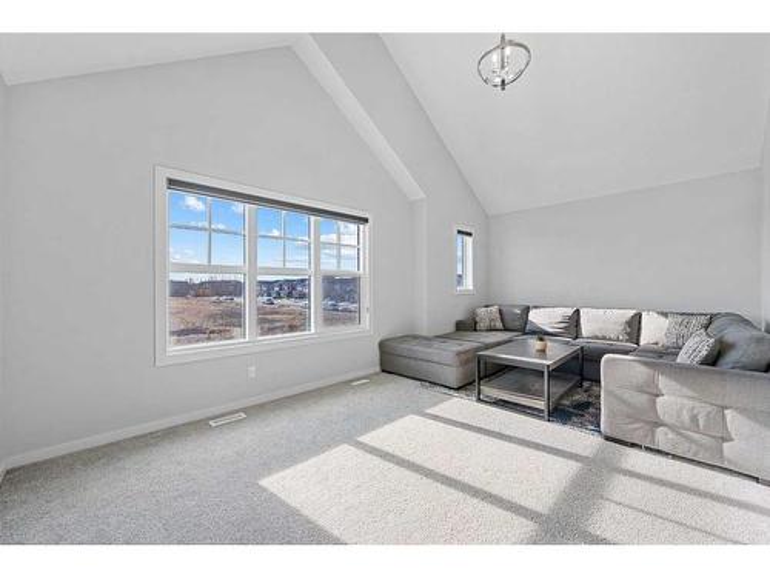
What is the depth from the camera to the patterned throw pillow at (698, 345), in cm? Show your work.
Edge pixels: (678, 352), (719, 352)
True size across the view: about 26.3 cm
Size in pixels = 719 - 678 = 41 px
Focal length: about 340 px
Distance from the camera = focal length * true size / size in pixels = 340 * 26.3 / 41 = 218.1 cm
